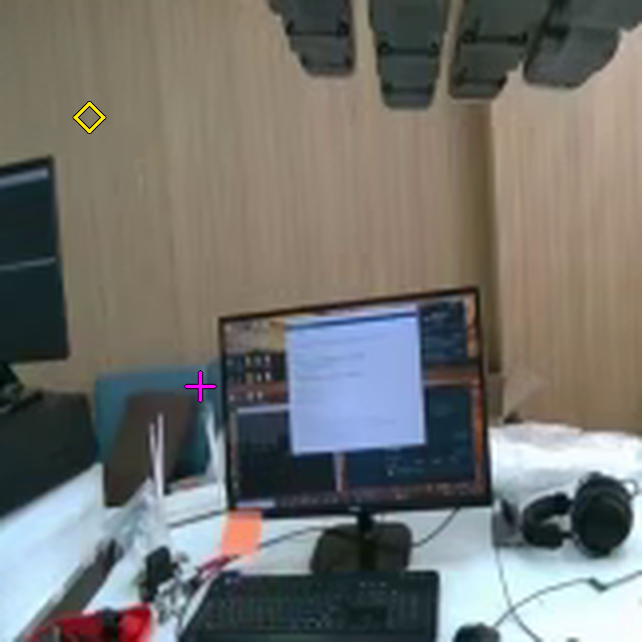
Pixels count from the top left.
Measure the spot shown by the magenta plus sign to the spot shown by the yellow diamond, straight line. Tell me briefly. About 120 cm, straight-line.
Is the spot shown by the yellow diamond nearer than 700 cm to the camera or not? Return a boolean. true
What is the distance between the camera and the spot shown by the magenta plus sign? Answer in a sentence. It's 266 cm away.
